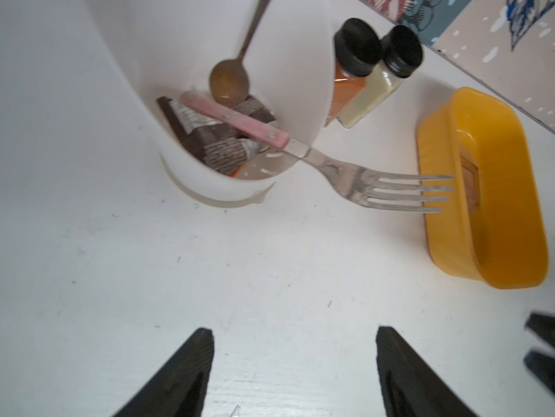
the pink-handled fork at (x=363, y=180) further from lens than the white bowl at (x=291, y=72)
No.
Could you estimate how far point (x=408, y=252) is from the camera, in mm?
297 mm.
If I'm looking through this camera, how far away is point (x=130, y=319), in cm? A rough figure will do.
20 cm.
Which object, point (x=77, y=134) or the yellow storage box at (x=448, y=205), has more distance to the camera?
The yellow storage box at (x=448, y=205).
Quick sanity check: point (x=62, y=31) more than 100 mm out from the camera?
Yes.
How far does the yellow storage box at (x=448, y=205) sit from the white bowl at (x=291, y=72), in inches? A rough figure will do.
9 in.
